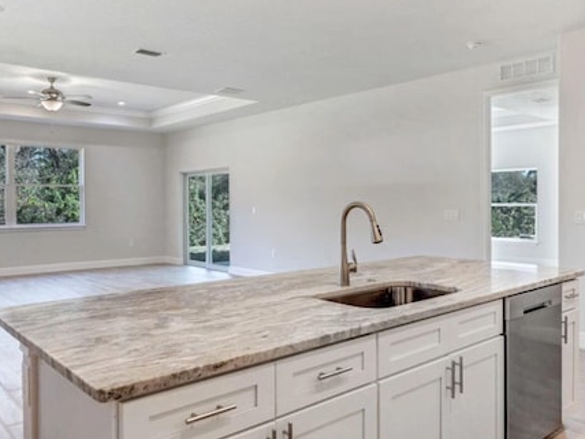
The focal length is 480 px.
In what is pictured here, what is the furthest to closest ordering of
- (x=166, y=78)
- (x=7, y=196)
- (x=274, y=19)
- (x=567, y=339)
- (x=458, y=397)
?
(x=7, y=196) → (x=166, y=78) → (x=274, y=19) → (x=567, y=339) → (x=458, y=397)

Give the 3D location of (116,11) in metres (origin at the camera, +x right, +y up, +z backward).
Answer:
(-1.30, 1.53, -3.44)

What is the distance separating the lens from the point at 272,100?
6.72 metres

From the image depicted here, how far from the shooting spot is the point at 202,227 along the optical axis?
9.22m

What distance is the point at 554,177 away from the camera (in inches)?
355

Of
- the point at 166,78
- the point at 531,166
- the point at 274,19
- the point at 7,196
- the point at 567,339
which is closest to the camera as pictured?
the point at 567,339

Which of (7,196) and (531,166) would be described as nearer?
(7,196)

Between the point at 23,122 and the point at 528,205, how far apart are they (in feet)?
30.6

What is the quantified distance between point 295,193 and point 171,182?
357 cm

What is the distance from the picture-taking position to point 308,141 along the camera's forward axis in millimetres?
7050

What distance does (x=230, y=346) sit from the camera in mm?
1313

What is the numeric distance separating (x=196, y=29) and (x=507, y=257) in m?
7.87

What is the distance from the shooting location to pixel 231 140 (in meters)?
8.33

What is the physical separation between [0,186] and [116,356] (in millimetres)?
8133

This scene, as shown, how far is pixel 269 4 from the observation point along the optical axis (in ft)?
11.2

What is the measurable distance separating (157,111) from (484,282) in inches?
299

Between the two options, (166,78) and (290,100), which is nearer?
(166,78)

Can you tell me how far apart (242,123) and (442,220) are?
154 inches

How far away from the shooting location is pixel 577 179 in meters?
4.27

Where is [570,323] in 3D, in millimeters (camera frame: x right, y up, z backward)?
(1517, -568, -2779)

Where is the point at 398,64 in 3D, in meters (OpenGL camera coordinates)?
(1.09, 1.60, -5.06)

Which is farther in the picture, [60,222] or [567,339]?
[60,222]

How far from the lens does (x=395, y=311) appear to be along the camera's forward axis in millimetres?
1799
